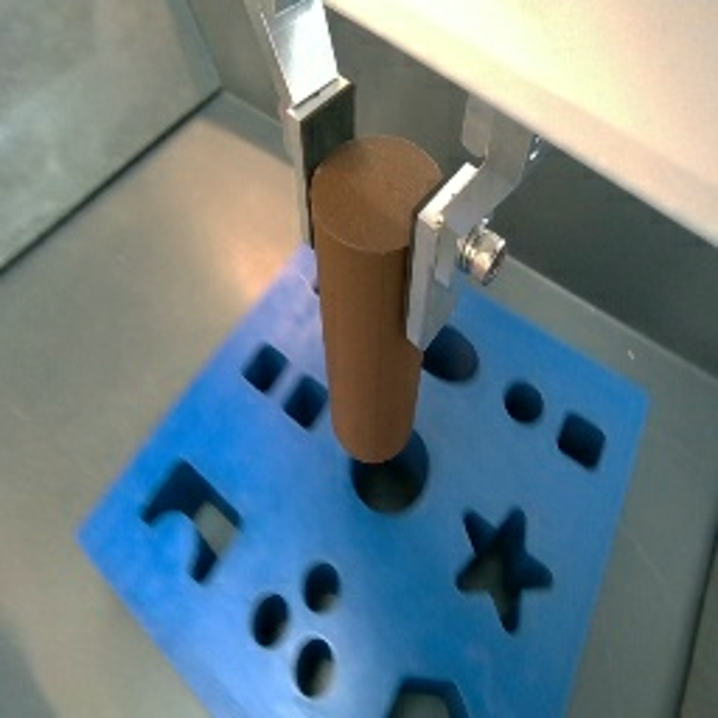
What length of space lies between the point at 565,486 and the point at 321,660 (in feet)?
0.47

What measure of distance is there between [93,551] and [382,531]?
0.15 meters

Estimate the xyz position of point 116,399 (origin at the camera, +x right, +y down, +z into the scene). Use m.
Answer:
(-0.173, 0.023, 0.321)

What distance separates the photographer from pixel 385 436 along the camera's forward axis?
17.9 cm

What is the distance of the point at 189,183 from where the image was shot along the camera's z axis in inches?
16.88

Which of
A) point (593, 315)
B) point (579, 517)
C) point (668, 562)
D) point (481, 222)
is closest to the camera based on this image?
point (481, 222)

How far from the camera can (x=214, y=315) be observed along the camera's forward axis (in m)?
0.35

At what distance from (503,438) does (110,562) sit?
0.691 ft

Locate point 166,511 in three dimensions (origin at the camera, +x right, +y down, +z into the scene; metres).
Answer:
(-0.106, 0.066, 0.250)

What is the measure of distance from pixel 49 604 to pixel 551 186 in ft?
1.26

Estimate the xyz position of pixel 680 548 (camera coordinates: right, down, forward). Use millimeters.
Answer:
(196, 85, 258)

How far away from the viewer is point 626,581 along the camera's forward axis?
0.25m

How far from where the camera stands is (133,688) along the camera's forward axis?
23.9cm

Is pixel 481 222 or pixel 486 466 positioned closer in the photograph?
pixel 481 222

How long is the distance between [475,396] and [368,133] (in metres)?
0.25

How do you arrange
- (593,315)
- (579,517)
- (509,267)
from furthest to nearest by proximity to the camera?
(509,267) > (593,315) > (579,517)

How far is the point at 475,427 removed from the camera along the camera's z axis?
0.24 metres

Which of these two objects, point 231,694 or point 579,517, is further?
point 579,517

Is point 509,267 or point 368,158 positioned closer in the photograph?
point 368,158

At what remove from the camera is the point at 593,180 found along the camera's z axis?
28.7cm

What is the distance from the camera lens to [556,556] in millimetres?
210

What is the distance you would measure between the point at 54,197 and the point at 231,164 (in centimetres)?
16.4

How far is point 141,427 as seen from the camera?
310mm
